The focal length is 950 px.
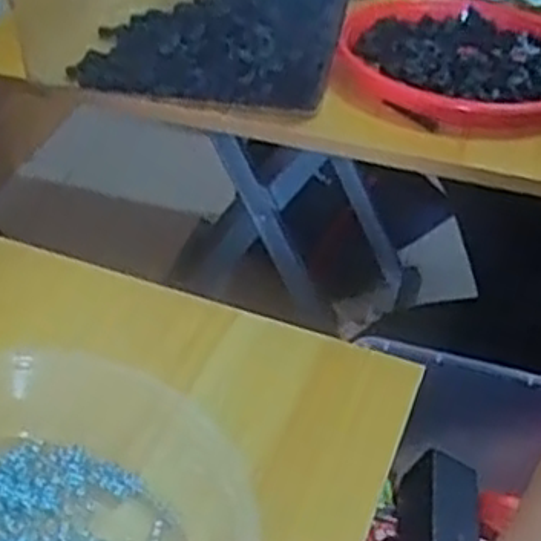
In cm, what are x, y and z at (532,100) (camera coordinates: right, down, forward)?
(22.2, -14.4, 81.0)

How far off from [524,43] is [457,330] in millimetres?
294

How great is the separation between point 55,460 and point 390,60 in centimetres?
58.0

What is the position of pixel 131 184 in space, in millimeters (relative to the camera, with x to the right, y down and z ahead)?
(-236, -145, 1611)

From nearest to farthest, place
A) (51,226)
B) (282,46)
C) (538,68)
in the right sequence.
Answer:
(282,46)
(538,68)
(51,226)

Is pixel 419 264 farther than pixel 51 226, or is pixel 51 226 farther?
pixel 51 226

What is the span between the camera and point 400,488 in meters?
0.832

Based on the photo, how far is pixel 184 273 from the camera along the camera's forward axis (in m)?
1.437

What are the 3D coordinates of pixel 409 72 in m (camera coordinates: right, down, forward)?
(0.125, -0.177, 0.860)

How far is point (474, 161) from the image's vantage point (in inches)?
31.10

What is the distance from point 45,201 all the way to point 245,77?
84.3 centimetres

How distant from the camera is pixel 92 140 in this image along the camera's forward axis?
61.36 inches

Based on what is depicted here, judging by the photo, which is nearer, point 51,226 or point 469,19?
point 469,19

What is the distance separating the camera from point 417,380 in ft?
1.702

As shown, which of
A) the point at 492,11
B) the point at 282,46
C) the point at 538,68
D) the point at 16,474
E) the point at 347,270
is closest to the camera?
the point at 16,474

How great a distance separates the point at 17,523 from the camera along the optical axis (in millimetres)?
395

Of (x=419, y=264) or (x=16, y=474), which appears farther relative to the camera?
(x=419, y=264)

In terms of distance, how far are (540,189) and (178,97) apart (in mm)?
305

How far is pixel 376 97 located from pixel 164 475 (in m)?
0.497

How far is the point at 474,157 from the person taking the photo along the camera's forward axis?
793mm

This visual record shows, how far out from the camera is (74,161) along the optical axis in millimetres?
1600

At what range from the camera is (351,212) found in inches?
50.92

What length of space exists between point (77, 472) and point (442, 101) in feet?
1.622
